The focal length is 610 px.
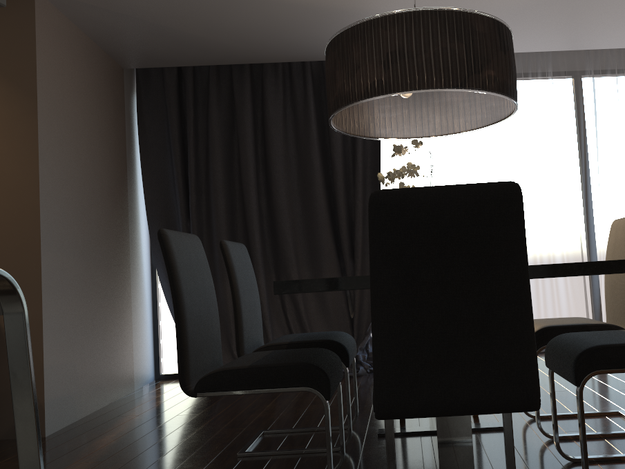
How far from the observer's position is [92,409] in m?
4.07

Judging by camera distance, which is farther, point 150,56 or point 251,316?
point 150,56

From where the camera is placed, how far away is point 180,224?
5117 mm

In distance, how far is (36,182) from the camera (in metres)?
3.58

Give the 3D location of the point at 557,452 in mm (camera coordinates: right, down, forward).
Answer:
(988, 882, 2361)

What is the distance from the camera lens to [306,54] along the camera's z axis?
4747mm

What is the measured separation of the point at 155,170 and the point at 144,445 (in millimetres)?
2696

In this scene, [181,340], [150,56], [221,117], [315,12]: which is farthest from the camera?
[221,117]

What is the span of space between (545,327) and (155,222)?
3.54m

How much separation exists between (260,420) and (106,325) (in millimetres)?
1516

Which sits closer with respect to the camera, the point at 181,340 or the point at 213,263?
the point at 181,340

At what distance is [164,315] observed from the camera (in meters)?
5.37

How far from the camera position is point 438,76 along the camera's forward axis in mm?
2159

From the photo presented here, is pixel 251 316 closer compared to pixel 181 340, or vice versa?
pixel 181 340

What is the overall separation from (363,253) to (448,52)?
303 centimetres

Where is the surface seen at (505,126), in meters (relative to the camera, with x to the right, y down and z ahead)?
(1.71, -0.97, 5.24)

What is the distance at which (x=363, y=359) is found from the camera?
481 cm

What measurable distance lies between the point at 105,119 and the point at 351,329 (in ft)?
8.09

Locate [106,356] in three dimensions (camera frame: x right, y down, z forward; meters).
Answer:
(-1.39, 0.83, 4.34)

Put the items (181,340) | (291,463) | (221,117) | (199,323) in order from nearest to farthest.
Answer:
(181,340) < (199,323) < (291,463) < (221,117)

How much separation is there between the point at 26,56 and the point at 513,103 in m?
2.75

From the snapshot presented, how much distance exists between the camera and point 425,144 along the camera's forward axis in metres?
5.23

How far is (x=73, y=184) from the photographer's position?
13.1 ft
